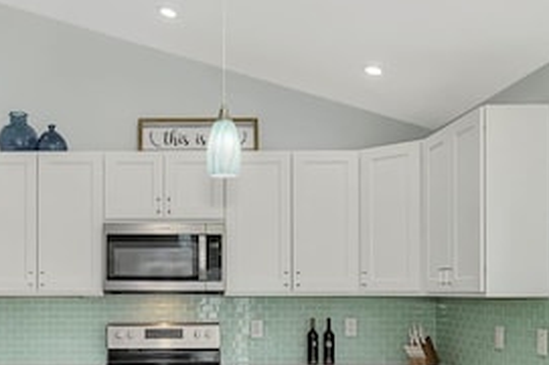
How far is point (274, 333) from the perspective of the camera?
4.59 metres

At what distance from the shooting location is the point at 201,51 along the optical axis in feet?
14.9

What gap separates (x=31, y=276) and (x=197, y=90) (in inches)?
64.5

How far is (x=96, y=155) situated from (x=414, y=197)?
6.28ft

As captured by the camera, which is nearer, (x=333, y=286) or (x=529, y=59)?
(x=529, y=59)

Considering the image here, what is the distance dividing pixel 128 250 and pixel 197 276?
45 cm

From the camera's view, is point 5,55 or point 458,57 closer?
point 458,57

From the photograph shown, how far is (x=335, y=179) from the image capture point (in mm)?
4473

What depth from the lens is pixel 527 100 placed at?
383 centimetres

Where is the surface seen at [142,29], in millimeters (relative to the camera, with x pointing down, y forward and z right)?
(-933, 4363, -824)

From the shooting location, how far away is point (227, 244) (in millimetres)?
4288

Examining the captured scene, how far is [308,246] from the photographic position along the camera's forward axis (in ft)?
14.4

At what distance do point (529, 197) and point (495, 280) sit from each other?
0.42 metres

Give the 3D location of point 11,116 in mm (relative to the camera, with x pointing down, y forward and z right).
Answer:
(-426, 4247, -1657)

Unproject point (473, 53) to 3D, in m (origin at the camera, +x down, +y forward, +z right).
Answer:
(-0.59, 3.70, 0.91)

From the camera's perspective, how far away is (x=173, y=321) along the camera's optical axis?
4.46 m

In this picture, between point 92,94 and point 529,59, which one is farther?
point 92,94

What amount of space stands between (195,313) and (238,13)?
1.87 meters

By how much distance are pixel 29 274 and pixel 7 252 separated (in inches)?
7.7

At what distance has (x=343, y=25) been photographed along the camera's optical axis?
3.70m

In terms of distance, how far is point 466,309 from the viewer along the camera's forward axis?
172 inches
